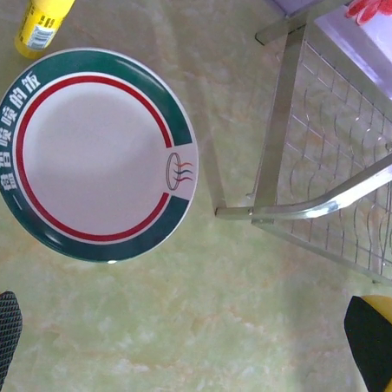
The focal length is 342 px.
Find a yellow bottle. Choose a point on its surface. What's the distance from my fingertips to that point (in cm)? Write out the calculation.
Where the fingertips would meet: pixel (183, 290), depth ≈ 9.5 cm
Yellow bottle: pixel (45, 12), depth ≈ 23.9 cm
Ahead = object depth - fingertip depth = 23.9 - 9.5 = 14.4 cm
Right of the fingertips ≈ -9.6 cm
Down from the fingertips ≈ -15.1 cm
Straight-line distance = √(ahead² + right² + down²) = √(14.4² + (-9.6)² + (-15.1)²) = 23.0 cm
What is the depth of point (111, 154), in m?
0.338
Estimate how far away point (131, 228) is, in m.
0.336
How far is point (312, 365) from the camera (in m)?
0.489
